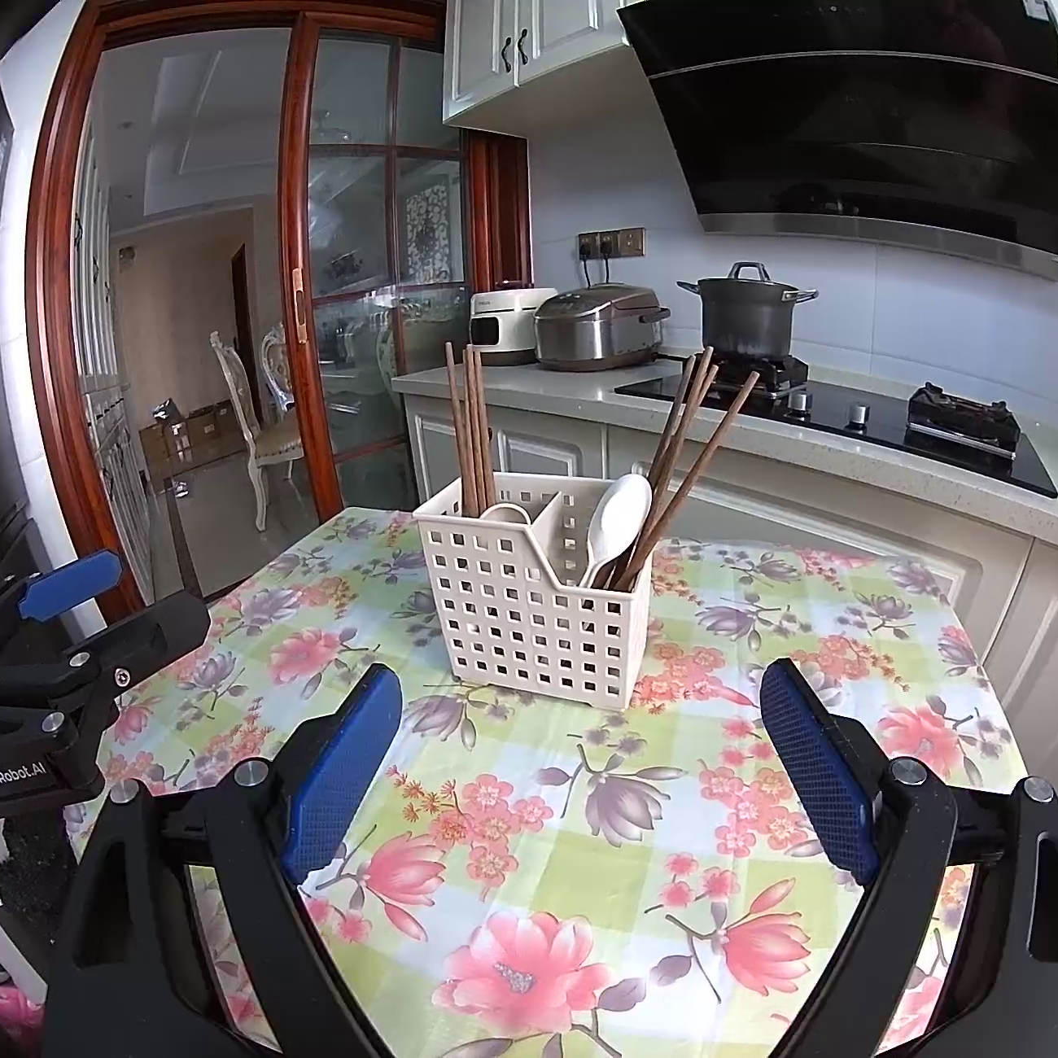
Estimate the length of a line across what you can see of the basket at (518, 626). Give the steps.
True size ~ 15.9 cm
Edges: (521, 690), (538, 475)
Size in pixels = sqrt((538 - 521)**2 + (690 - 475)**2) = 216 px
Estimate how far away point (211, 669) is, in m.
0.374
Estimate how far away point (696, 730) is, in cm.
33.0
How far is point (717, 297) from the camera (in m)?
0.866
